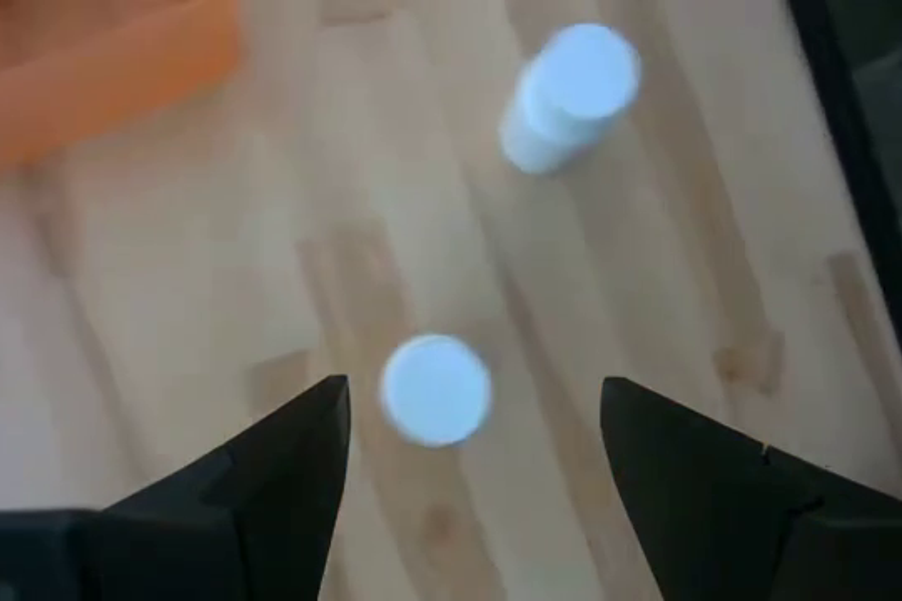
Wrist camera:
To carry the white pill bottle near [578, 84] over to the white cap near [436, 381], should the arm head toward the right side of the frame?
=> no
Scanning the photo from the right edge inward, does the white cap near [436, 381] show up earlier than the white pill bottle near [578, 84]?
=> no
